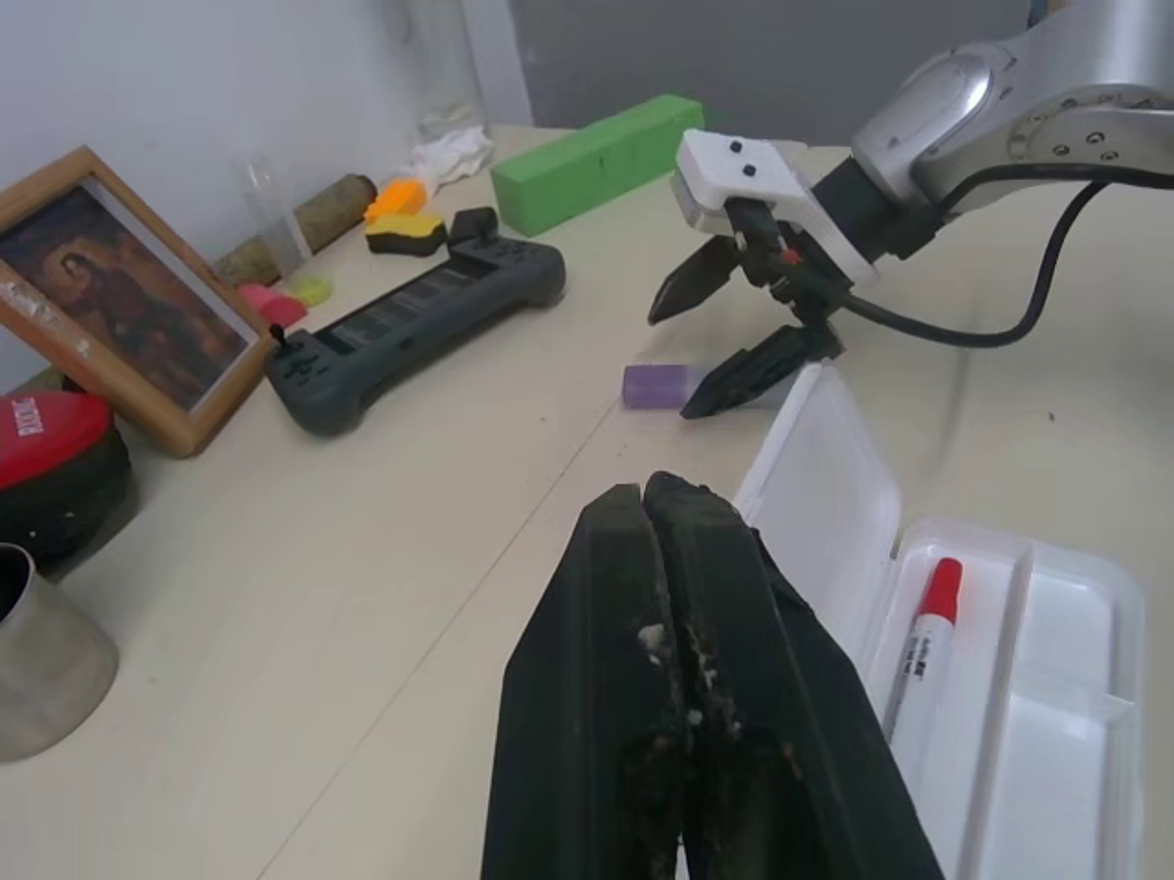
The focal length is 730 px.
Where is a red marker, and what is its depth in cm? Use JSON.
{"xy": [923, 673], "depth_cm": 27.0}
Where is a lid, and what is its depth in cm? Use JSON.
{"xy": [820, 495], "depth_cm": 27.8}
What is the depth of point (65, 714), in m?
0.324
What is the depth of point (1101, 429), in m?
0.347
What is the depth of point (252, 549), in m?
0.396
